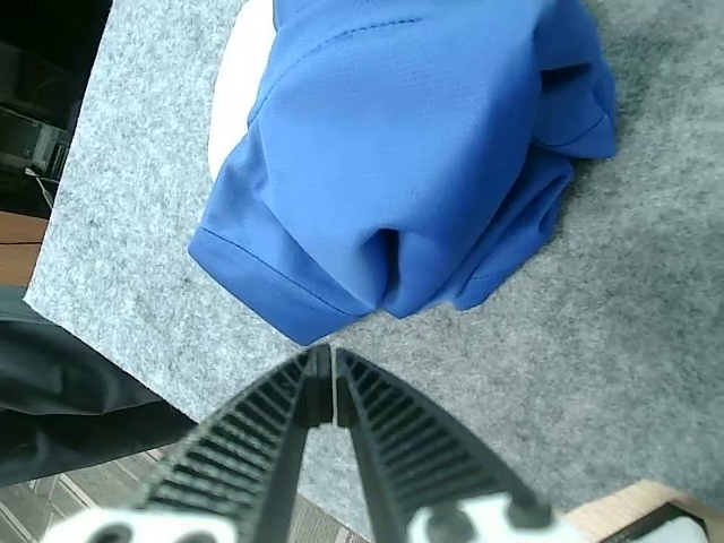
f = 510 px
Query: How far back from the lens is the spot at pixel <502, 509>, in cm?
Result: Roughly 7.7 cm.
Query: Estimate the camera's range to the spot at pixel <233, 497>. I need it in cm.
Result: Around 8.2 cm.
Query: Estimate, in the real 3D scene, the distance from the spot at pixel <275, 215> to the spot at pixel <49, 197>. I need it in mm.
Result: They're about 1276 mm apart.
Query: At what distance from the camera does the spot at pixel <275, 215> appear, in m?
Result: Close to 0.202 m.
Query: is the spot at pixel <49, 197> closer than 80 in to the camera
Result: Yes
